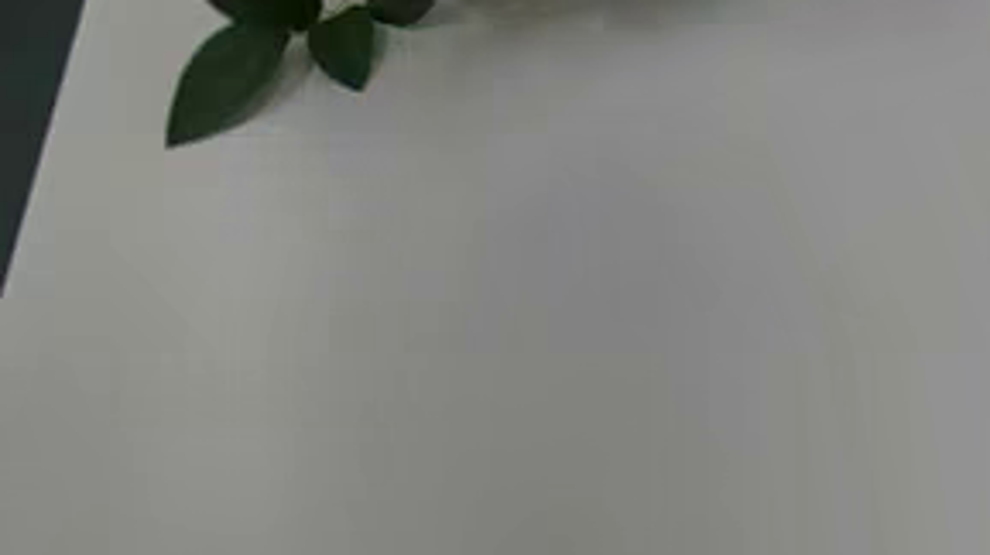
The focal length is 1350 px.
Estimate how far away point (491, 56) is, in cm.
57.7
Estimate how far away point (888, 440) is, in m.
0.394
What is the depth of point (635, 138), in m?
0.512
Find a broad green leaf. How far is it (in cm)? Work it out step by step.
Location: (220, 83)
Edges: (169, 135), (275, 29)
Apparent size = sqrt((275 - 169)^2 + (135 - 29)^2) = 150 px
True size: about 7.0 cm
Depth = focal length * true size / apparent size = 1350 * 7.0 / 150 = 63.0 cm
